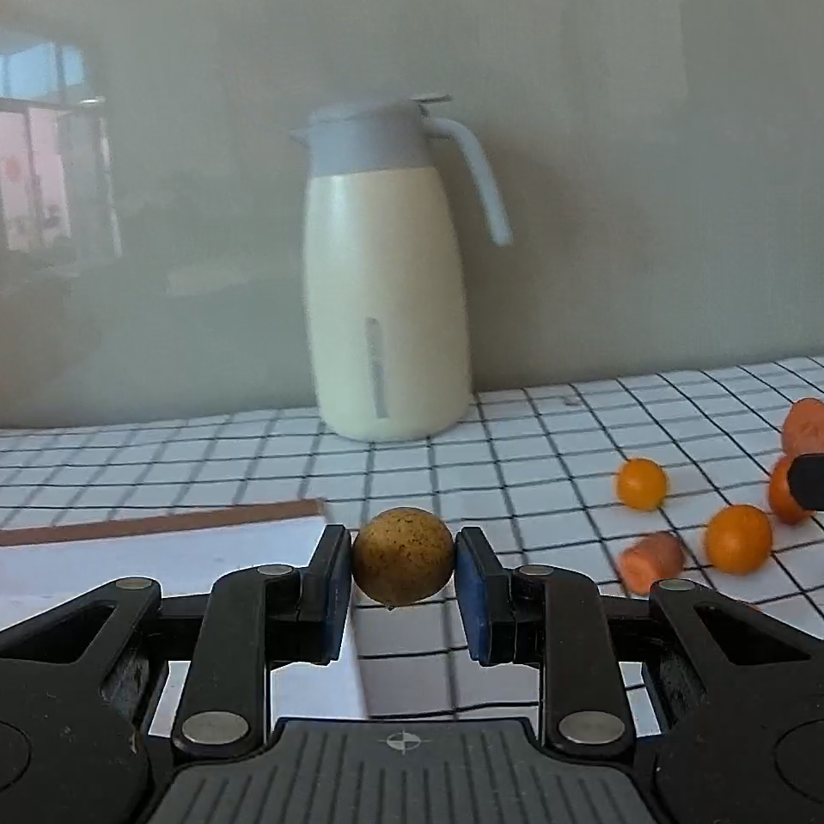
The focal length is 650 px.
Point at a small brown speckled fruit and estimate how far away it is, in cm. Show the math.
Position in the image: (402, 556)
Edges: (403, 507), (403, 607)
Size in pixels = 607 − 507 = 100 px
Actual size ≈ 2.3 cm
Distance from the camera = focal length × actual size / size in pixels = 650 × 2.3 / 100 = 14.9 cm
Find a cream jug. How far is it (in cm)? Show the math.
Position in the image: (386, 275)
Edges: (400, 101), (414, 438)
Size in pixels = √((414 − 400)² + (438 − 101)²) = 337 px
Actual size ≈ 26.8 cm
Distance from the camera = focal length × actual size / size in pixels = 650 × 26.8 / 337 = 51.7 cm
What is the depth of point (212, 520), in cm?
33.9
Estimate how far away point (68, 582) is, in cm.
33.2
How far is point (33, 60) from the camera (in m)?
0.533
